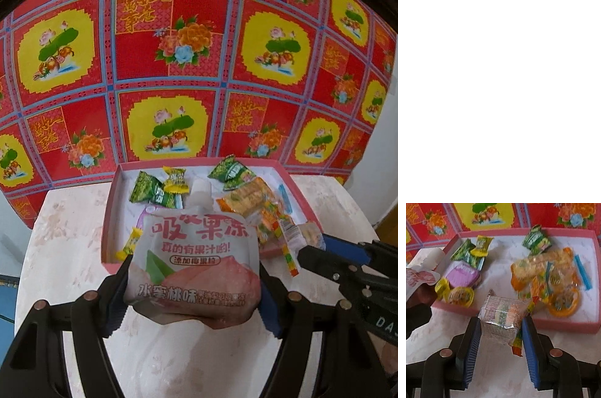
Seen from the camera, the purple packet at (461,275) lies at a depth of 27 centimetres.
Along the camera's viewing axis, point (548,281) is 20 centimetres out.
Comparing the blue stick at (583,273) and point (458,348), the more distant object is the blue stick at (583,273).
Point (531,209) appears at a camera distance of 25 centimetres.
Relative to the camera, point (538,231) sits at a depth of 25 centimetres.
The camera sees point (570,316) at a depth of 20 centimetres.
